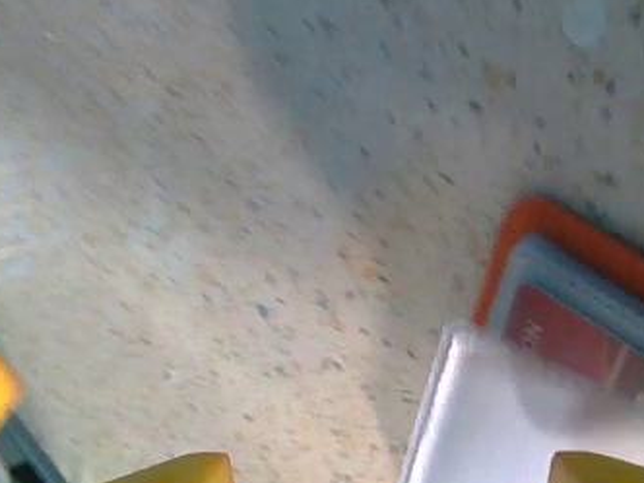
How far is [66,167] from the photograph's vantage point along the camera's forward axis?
0.273 metres

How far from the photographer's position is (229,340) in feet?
0.708

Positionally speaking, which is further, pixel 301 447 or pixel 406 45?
pixel 301 447

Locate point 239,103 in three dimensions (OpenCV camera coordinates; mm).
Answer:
(-19, -32, 177)

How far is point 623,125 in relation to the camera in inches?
4.10

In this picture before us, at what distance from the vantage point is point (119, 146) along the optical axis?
234mm

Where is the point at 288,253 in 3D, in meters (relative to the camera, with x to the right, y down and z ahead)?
(-0.008, 0.003, 0.180)

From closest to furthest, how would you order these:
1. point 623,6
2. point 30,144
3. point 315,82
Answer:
point 623,6
point 315,82
point 30,144

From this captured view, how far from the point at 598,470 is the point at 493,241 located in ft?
0.177

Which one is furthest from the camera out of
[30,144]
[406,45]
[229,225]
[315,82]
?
[30,144]

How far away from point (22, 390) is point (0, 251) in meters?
0.089

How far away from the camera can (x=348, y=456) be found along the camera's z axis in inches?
7.33

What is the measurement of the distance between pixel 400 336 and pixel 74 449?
10.41 inches

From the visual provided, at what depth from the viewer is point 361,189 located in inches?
6.00

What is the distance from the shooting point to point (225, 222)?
0.198 metres

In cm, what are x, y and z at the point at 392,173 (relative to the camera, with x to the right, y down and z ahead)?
(1.4, -1.3, 14.4)

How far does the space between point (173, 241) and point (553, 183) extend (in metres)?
0.134

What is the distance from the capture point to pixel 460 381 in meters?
0.128

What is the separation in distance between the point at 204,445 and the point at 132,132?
4.01 inches

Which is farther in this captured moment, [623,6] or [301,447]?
[301,447]

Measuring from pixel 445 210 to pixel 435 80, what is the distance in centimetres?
2.3

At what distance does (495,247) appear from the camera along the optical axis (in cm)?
12.8

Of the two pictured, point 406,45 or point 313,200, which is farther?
point 313,200
